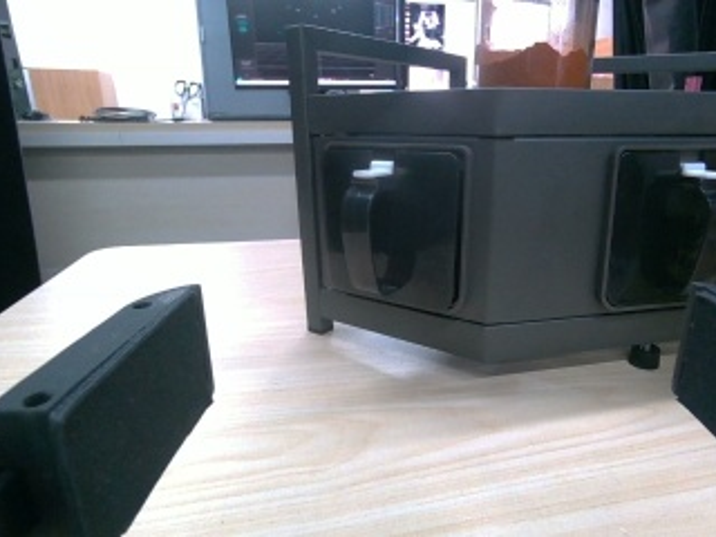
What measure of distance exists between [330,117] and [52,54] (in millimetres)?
3861

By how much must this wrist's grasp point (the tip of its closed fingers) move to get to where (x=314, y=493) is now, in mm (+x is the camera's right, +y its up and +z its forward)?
(-33, -70, 56)

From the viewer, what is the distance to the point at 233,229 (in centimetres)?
161.2

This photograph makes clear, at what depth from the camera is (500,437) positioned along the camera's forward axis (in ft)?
0.644

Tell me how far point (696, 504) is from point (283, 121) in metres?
1.611

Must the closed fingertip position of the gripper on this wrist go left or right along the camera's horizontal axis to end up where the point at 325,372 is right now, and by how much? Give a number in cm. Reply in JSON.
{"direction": "left", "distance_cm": 3.4}

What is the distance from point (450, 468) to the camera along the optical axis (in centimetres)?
17.7

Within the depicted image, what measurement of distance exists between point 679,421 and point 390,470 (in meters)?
0.131

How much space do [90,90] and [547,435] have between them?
12.309 ft

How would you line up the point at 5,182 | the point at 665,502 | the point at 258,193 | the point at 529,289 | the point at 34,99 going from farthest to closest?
the point at 34,99, the point at 258,193, the point at 5,182, the point at 529,289, the point at 665,502

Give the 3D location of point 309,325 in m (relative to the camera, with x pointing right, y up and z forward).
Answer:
(-0.029, -0.035, 0.305)

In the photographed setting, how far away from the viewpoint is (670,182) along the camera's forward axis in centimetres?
22.0

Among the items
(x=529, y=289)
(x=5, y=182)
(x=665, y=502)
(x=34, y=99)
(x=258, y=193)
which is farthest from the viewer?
(x=34, y=99)

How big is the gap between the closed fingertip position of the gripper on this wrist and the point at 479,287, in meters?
0.113

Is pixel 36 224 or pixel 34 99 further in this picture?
pixel 34 99

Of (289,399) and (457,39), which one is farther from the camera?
(457,39)

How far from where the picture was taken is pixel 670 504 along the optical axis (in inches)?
6.09

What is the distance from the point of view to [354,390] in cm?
23.6

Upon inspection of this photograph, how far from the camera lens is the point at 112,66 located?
129.47 inches

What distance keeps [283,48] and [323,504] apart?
188.2cm

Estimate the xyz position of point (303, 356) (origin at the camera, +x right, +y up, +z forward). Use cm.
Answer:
(-3.0, -4.9, 27.1)

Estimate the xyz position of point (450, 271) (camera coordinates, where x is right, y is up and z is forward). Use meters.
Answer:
(0.043, -0.002, 0.223)

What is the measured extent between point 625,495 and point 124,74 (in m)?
3.778

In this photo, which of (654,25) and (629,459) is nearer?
(629,459)

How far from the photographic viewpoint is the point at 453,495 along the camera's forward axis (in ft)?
0.540

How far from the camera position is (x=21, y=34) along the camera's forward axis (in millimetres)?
3294

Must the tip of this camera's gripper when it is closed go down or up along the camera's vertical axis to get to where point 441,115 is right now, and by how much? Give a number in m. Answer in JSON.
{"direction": "up", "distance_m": 0.076}
